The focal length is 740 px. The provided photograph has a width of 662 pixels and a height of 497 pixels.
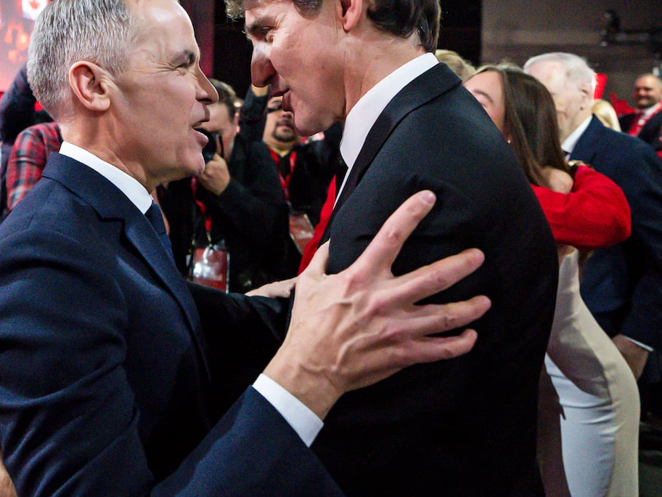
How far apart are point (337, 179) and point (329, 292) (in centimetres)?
98

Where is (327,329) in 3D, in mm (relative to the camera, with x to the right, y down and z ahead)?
(-4, 81, 757)

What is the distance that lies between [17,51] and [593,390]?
7.82m

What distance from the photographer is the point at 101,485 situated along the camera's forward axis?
2.41ft

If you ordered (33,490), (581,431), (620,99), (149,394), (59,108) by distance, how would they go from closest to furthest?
(33,490) → (149,394) → (59,108) → (581,431) → (620,99)

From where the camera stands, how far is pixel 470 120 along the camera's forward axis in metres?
0.97

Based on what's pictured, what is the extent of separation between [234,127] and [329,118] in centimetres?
212

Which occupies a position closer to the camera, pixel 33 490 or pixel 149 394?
pixel 33 490

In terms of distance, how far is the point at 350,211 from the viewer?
0.88 meters

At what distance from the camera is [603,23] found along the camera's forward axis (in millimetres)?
12716

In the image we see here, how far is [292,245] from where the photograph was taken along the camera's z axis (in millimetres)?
3534

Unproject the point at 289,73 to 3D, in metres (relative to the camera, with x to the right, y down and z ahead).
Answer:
(-0.06, -0.26, 1.10)

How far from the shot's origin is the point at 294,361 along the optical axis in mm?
766

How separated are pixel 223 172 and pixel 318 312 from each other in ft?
7.03

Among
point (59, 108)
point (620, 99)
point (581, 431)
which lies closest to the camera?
point (59, 108)

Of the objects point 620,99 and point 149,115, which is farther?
point 620,99

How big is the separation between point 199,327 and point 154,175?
26 centimetres

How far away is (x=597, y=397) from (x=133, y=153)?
149 centimetres

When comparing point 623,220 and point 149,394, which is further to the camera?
point 623,220

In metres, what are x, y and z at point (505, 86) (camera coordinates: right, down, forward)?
(0.54, -0.50, 2.36)

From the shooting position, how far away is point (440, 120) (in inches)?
37.0

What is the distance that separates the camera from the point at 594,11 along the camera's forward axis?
12.7 metres

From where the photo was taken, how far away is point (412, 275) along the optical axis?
30.3 inches
